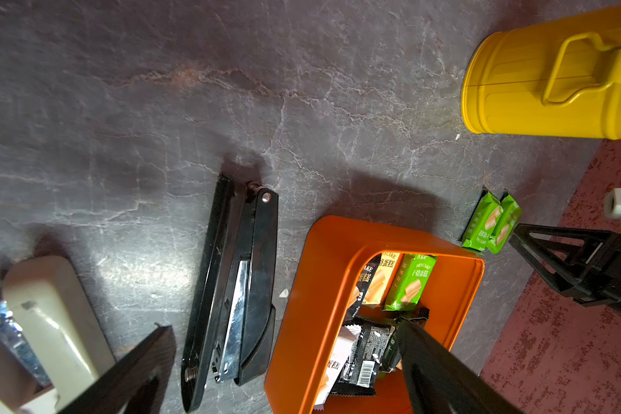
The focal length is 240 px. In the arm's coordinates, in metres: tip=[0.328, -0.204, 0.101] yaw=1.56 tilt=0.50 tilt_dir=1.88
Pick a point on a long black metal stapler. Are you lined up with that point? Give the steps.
Long black metal stapler: pixel (232, 318)
Going straight down, the gripper lands at: (240, 258)
Offset right in the image ≈ -0.009 m
Offset up in the image ≈ -0.043 m
Image right, in the arm's axes = (cos(yaw), sin(yaw)) = (cos(1.56), sin(1.56)) = (0.011, 1.000)
Image up, in the arm's axes = (-sin(yaw), cos(yaw)) = (-1.000, 0.011)
Move = offset right * image right + offset up * image up = -0.009 * (0.011, 1.000) + (-0.043) * (-1.000, 0.011) = (0.043, -0.009) m
Goal = tip + move = (0.328, -0.204) + (0.043, -0.009) = (0.371, -0.213) m
Length of the move = sqrt(0.043^2 + (-0.009)^2) = 0.044 m
Lined up (within 0.02 m)? 0.044 >= 0.02, so no
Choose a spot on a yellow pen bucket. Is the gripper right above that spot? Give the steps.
Yellow pen bucket: pixel (544, 80)
Going straight down, the gripper lands at: (240, 258)
Offset right in the image ≈ 0.235 m
Offset up in the image ≈ 0.106 m
Image right, in the arm's axes = (cos(yaw), sin(yaw)) = (cos(1.56), sin(1.56)) = (0.011, 1.000)
Image up, in the arm's axes = (-sin(yaw), cos(yaw)) = (-1.000, 0.011)
Move = offset right * image right + offset up * image up = 0.235 * (0.011, 1.000) + 0.106 * (-1.000, 0.011) = (-0.103, 0.236) m
Goal = tip + move = (0.328, -0.204) + (-0.103, 0.236) = (0.225, 0.032) m
Length of the move = sqrt((-0.103)^2 + 0.236^2) = 0.257 m
Lined up (within 0.02 m)? 0.257 >= 0.02, so no
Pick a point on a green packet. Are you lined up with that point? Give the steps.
Green packet: pixel (511, 214)
Going straight down, the gripper lands at: (240, 258)
Offset right in the image ≈ 0.396 m
Offset up in the image ≈ -0.042 m (measured in the arm's xy plane; from this camera angle, the point appears above the landing spot)
Image right, in the arm's axes = (cos(yaw), sin(yaw)) = (cos(1.56), sin(1.56)) = (0.011, 1.000)
Image up, in the arm's axes = (-sin(yaw), cos(yaw)) = (-1.000, 0.011)
Move = offset right * image right + offset up * image up = 0.396 * (0.011, 1.000) + (-0.042) * (-1.000, 0.011) = (0.046, 0.396) m
Goal = tip + move = (0.328, -0.204) + (0.046, 0.396) = (0.374, 0.192) m
Length of the move = sqrt(0.046^2 + 0.396^2) = 0.399 m
Lined up (within 0.02 m)? 0.399 >= 0.02, so no
